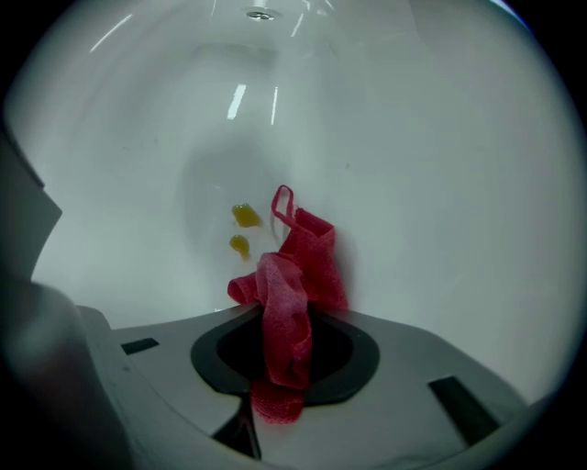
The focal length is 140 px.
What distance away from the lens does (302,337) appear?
7.6 centimetres

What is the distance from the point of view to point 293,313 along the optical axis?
82mm

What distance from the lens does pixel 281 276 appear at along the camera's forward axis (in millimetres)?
95

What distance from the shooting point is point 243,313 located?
0.264 ft

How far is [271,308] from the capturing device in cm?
8.4

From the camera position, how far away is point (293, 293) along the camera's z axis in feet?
0.290

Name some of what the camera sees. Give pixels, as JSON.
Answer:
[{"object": "red cloth", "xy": [292, 274]}]
